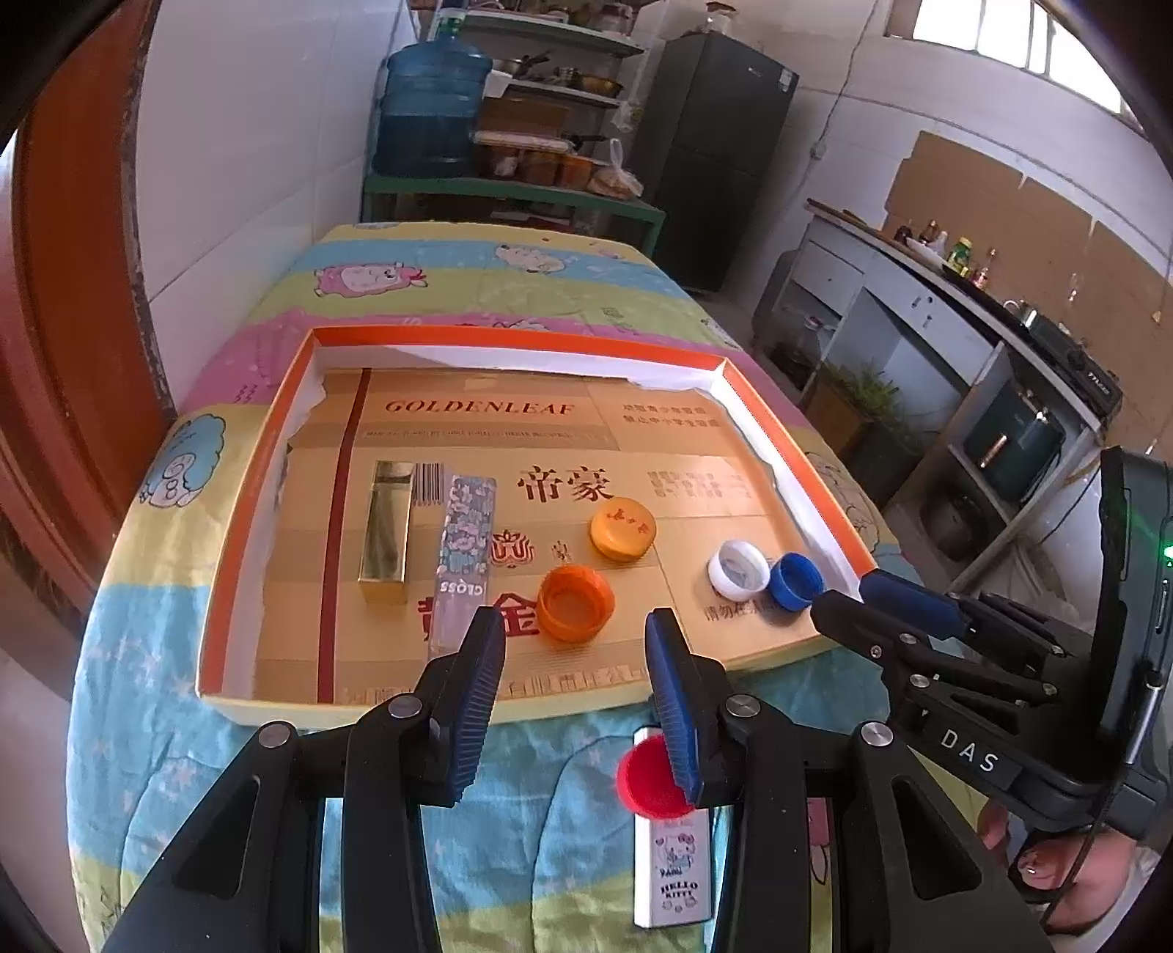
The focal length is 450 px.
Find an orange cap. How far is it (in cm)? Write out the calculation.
Pixel: (576, 600)
Edge pixels: (562, 641), (587, 566)
Size in the image = √((587 − 562)² + (641 − 566)²) = 79 px
Real size ≈ 3.2 cm
Distance = focal length × real size ÷ size in the image = 450 × 3.2 ÷ 79 = 18.2 cm
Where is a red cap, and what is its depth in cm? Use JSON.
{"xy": [645, 786], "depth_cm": 12.2}
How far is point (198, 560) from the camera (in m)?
0.148
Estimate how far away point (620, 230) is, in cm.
208.1
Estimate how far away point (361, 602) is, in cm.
16.1
